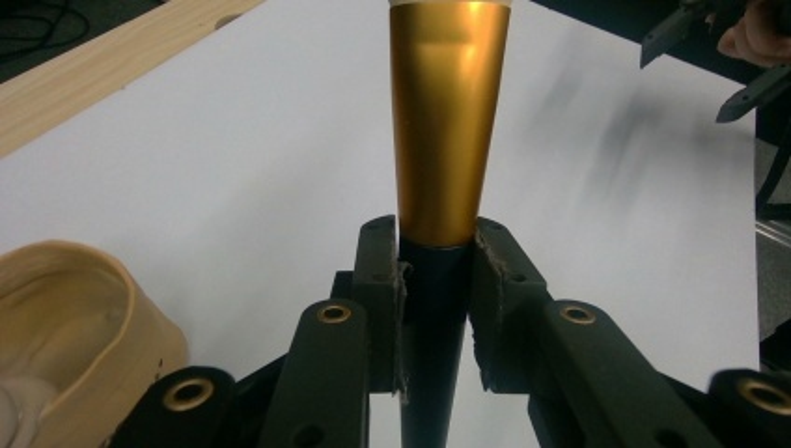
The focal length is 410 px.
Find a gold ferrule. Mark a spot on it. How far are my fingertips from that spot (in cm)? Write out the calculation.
Where the fingertips would meet: at (430, 251), depth ≈ 11.4 cm
Gold ferrule: at (446, 32), depth ≈ 7.2 cm
Forward = object depth - fingertip depth = 7.2 - 11.4 = -4.2 cm
Right of the fingertips ≈ -0.1 cm
Down from the fingertips ≈ -4.1 cm
Distance = √(forward² + right² + down²) = √((-4.2)² + (-0.1)² + (-4.1)²) = 5.9 cm
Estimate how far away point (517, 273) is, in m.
0.08
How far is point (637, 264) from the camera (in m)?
0.30
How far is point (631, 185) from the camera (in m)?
0.34
